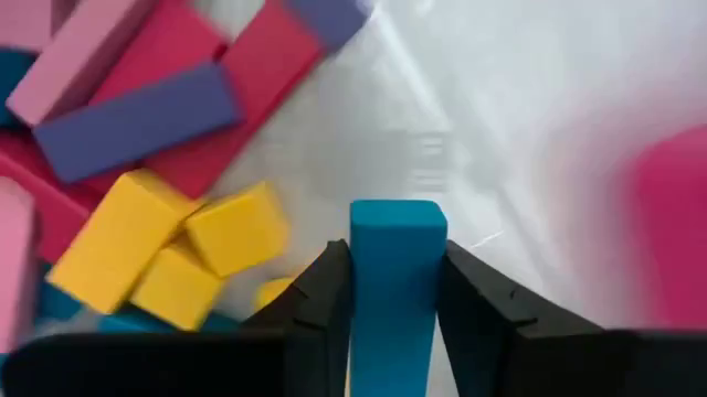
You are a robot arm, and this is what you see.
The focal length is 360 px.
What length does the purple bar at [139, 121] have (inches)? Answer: approximately 3.2in
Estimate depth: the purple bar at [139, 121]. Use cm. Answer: approximately 14.6cm
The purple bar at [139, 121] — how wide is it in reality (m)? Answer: approximately 0.026m
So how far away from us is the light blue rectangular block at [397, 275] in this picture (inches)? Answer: approximately 3.9in
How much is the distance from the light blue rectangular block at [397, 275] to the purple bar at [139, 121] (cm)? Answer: approximately 12.2cm
